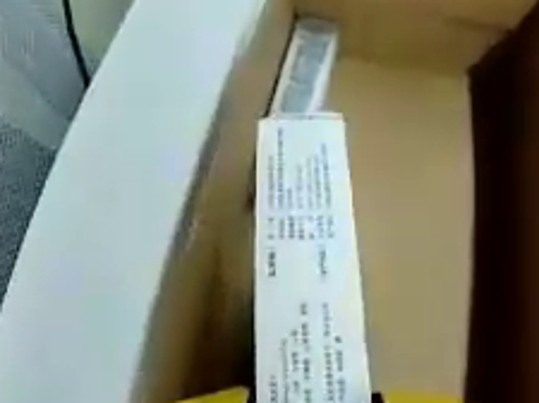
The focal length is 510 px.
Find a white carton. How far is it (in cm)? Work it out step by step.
Pixel: (310, 325)
Edges: (255, 326), (362, 324)
Span in the image = sqrt((362 - 255)^2 + (326 - 324)^2) = 107 px
Actual span: about 2.7 cm
Depth = focal length * actual span / span in the image = 510 * 2.7 / 107 = 12.9 cm
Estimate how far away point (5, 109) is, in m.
0.304
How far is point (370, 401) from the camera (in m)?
0.112
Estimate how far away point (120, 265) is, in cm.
25.4
